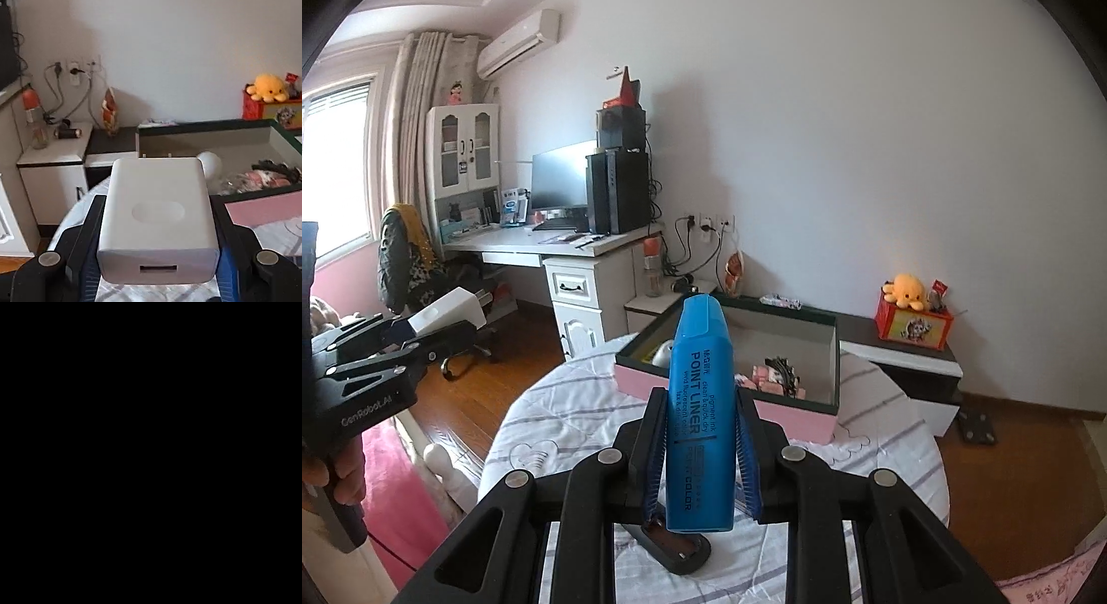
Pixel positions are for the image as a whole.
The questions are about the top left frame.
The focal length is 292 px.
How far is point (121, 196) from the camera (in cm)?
10.3
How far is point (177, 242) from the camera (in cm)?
8.4
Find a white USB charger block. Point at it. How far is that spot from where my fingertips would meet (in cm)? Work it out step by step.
Where the fingertips would meet: pixel (154, 203), depth ≈ 13.1 cm
White USB charger block: pixel (160, 224), depth ≈ 9.1 cm
Forward = object depth - fingertip depth = 9.1 - 13.1 = -4.0 cm
Right of the fingertips ≈ 0.2 cm
Down from the fingertips ≈ -0.3 cm
Total distance = sqrt(forward^2 + right^2 + down^2) = sqrt((-4.0)^2 + 0.2^2 + (-0.3)^2) = 4.0 cm
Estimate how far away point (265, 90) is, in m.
1.30
